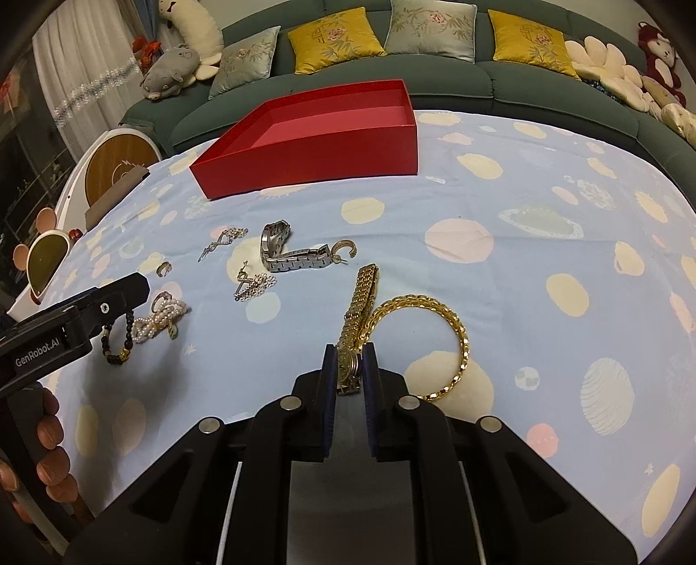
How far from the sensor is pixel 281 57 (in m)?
1.01

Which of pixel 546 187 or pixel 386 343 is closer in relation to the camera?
pixel 386 343

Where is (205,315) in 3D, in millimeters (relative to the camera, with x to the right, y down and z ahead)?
(-103, 24, 173)

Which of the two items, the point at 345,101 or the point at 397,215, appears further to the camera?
the point at 345,101

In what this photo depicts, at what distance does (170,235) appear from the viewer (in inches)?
10.10

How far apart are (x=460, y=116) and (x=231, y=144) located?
0.33 meters

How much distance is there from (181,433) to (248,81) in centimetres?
147.2

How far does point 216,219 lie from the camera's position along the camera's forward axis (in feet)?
0.81

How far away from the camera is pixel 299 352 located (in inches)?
5.63

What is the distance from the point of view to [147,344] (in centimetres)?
16.6

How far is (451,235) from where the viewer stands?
175 mm

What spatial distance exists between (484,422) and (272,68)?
62.82 inches

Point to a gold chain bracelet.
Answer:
(453, 324)

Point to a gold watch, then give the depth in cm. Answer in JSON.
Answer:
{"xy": [363, 300], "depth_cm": 15.0}

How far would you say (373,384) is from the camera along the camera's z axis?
0.09 m

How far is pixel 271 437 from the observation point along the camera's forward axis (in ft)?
0.19

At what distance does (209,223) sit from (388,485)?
0.27 meters

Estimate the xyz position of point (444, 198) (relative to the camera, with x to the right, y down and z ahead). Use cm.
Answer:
(7.8, -6.7, 20.0)

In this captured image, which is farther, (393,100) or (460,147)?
(393,100)
